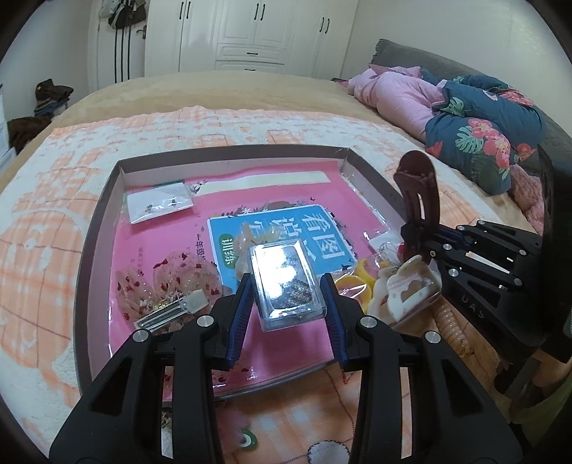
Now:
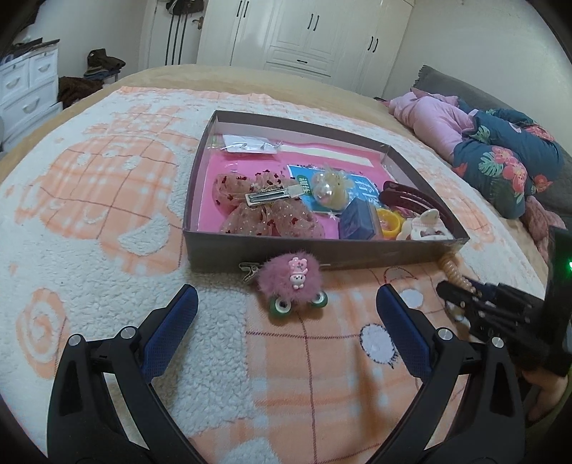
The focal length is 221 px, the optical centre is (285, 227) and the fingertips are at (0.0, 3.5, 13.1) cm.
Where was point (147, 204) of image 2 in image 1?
[64, 320]
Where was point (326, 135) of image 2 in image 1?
[261, 154]
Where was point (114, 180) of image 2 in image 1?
[33, 288]
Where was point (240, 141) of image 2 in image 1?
[145, 203]
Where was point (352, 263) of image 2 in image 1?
[291, 377]
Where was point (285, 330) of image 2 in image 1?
out of view
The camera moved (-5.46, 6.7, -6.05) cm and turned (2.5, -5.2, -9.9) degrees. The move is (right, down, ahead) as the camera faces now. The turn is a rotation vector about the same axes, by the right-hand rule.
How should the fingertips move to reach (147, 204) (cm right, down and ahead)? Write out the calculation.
Same point in image 1: (64, 320)
Lens distortion: too large to triangulate
Depth ~ 16.4 cm
Right of the camera ~ -12.0 cm
Down from the camera ~ -2.0 cm
From the fingertips = (right, down, depth) - fingertips = (-12.0, -2.0, 16.4) - (0.0, 3.5, 13.1) = (-12.0, -5.5, 3.3) cm
Is that point where the fingertips would close? no
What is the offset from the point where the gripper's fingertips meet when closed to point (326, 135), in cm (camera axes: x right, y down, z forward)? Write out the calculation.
Same point in image 1: (261, 154)
Lens distortion: too large to triangulate
Depth ~ 31.9 cm
Right of the camera ~ 6.4 cm
Down from the camera ~ -14.4 cm
From the fingertips = (right, down, depth) - fingertips = (6.4, -14.4, 31.9) - (0.0, 3.5, 13.1) = (6.4, -17.9, 18.8) cm
Is that point where the fingertips would close? no
